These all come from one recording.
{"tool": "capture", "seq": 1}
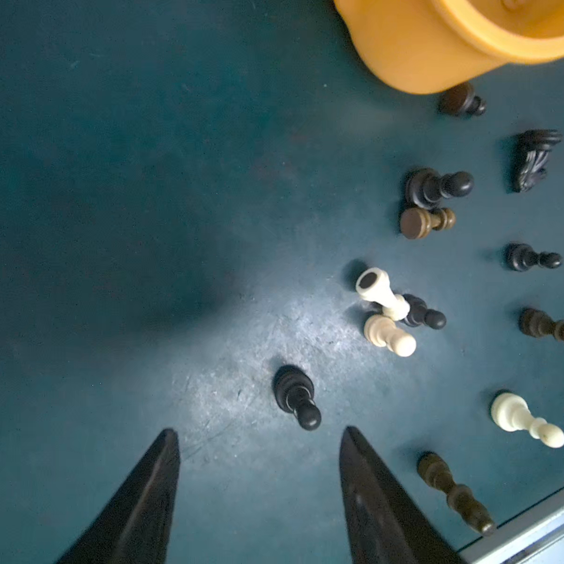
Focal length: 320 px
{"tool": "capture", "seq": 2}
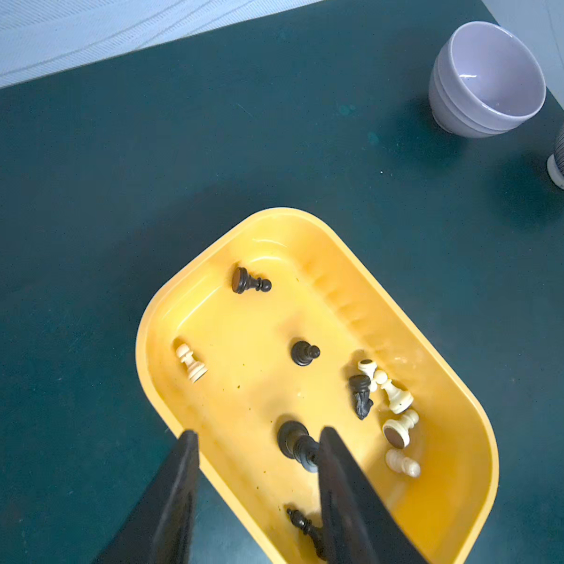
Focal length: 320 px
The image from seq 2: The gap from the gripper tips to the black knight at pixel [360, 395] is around 19 cm.
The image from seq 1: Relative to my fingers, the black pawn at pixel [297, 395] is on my right.
